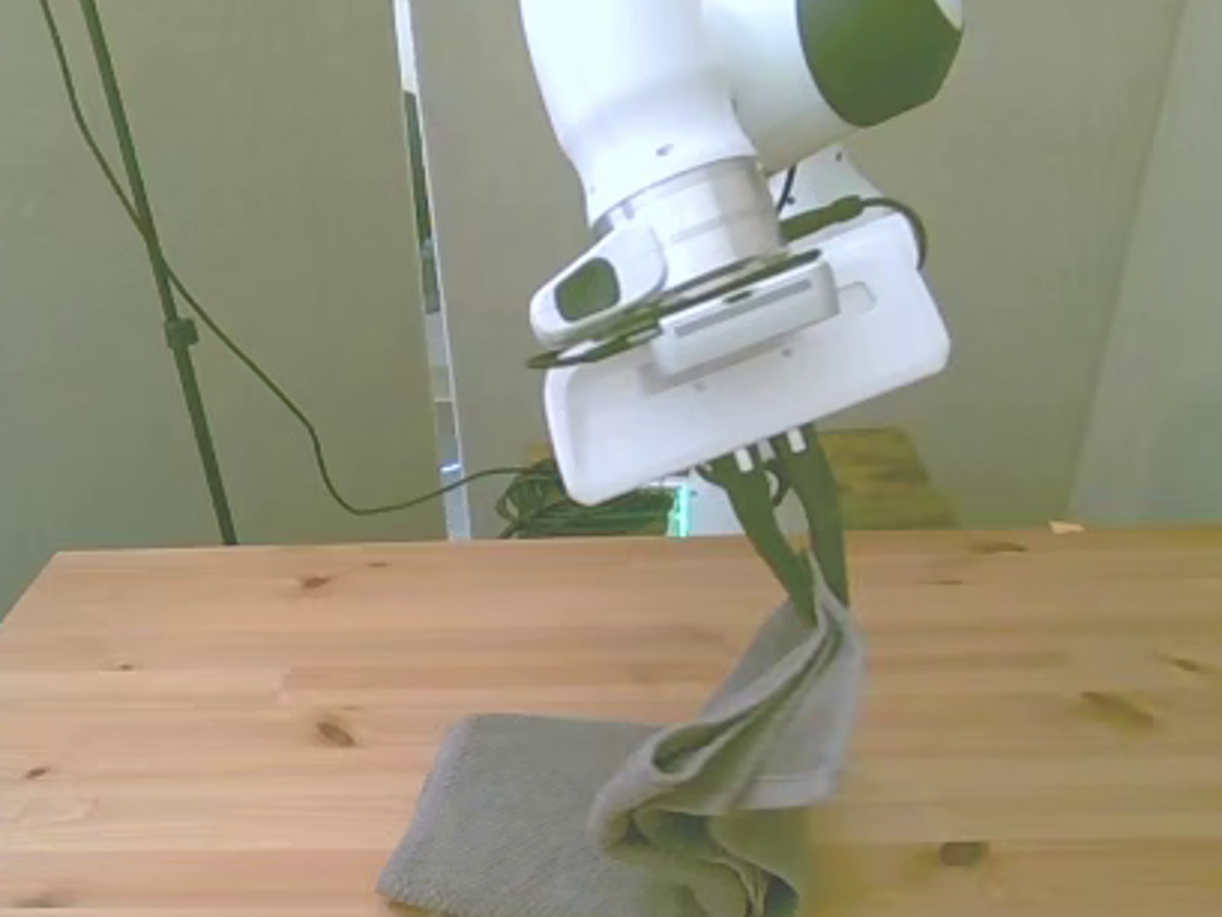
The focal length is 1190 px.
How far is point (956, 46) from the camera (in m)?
0.570
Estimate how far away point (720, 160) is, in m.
0.541
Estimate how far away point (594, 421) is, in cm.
57.5
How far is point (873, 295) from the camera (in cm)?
56.7
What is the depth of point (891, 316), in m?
0.568
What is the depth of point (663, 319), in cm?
56.9
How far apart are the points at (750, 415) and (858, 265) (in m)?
0.086
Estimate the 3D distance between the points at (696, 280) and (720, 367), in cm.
4.3
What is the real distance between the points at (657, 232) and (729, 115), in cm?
7.0
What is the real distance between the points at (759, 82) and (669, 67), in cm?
6.8
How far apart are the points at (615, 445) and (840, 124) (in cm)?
19.8
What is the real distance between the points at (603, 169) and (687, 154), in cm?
4.1
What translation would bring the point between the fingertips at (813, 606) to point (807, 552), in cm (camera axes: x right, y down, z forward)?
-0.6, -2.6, -1.4
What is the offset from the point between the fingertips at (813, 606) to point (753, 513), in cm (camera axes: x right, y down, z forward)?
-3.3, -4.6, -1.6
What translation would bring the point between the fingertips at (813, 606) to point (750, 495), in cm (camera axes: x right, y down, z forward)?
-3.4, -5.4, -1.7
